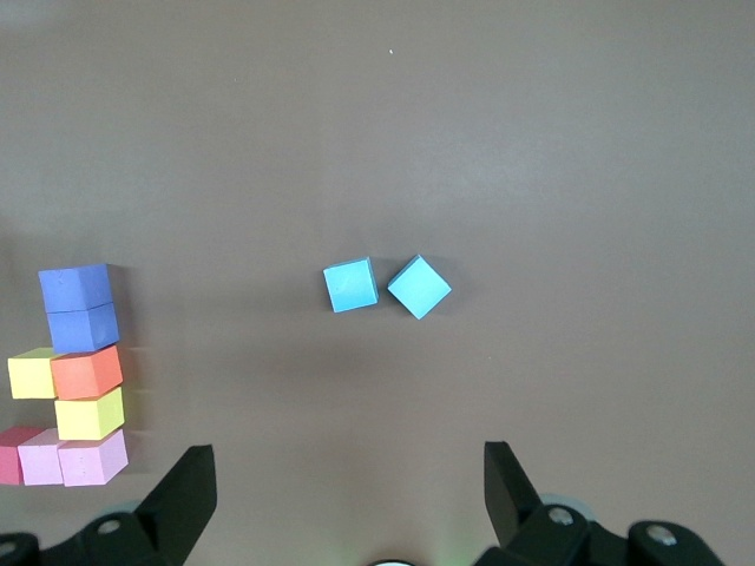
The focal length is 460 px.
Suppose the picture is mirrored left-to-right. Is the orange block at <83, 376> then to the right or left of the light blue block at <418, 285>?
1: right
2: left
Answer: 1
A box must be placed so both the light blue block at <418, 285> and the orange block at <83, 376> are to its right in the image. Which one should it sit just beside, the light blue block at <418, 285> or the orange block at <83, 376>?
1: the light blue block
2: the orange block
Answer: 2
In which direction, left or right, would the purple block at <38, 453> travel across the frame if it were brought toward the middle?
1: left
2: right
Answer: 2
